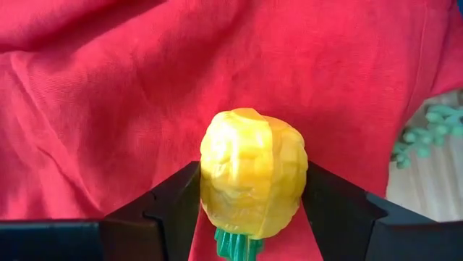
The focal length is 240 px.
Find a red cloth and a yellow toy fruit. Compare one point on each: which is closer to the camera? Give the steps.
Red cloth: pixel (145, 86), depth ≈ 11.4 cm
Yellow toy fruit: pixel (252, 172), depth ≈ 8.4 cm
Depths: 8.4 < 11.4
Closer to the camera: yellow toy fruit
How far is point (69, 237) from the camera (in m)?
0.035
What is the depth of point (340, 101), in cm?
12.3
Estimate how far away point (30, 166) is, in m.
0.119
